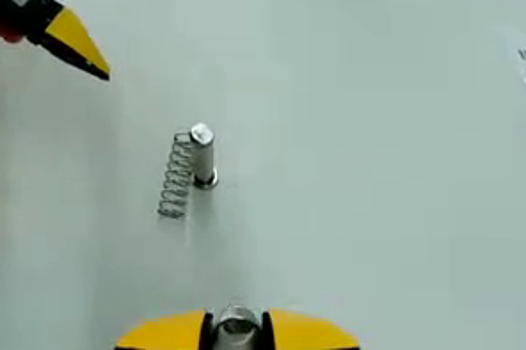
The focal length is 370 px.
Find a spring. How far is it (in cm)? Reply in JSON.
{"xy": [178, 175], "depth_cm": 22.4}
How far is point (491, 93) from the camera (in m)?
0.271
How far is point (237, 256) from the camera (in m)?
0.204
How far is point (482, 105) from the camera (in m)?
0.264
